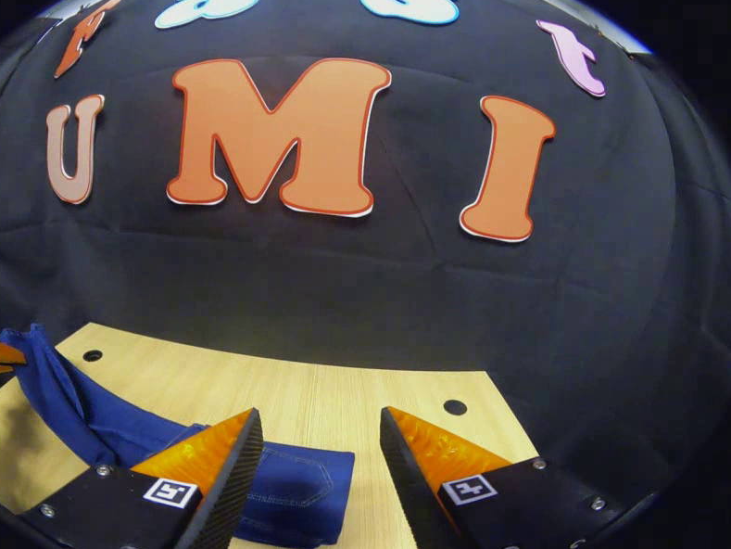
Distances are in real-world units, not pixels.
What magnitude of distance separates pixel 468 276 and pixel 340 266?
25.8 centimetres

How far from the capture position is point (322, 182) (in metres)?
0.465

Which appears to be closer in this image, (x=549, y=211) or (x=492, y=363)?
(x=549, y=211)

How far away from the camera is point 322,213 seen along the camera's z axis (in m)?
0.494

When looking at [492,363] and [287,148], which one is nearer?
[287,148]

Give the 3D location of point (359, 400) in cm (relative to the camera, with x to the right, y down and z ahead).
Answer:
(-0.3, 30.6, 59.1)

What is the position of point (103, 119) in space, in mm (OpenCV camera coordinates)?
(-508, -381, 344)

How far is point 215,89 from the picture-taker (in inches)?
14.15

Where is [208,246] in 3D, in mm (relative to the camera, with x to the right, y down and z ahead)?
(-299, -65, 515)

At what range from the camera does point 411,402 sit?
599 millimetres

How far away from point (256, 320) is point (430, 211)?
0.439 metres

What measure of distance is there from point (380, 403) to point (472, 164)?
0.563 m

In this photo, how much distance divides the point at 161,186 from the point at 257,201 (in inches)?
7.96

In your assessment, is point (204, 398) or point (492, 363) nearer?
point (204, 398)

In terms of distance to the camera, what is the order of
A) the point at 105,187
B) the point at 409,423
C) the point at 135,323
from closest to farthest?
the point at 409,423 → the point at 105,187 → the point at 135,323

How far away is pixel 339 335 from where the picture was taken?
64.0 cm

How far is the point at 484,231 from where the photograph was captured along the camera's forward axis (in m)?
0.531

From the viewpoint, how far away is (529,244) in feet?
1.801

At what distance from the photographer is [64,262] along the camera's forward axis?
1.638 ft

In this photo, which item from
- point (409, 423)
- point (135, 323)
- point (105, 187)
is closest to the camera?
point (409, 423)

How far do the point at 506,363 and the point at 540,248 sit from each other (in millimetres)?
367

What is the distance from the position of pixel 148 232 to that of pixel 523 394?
1.114 meters

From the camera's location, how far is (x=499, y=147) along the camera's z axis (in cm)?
45.0
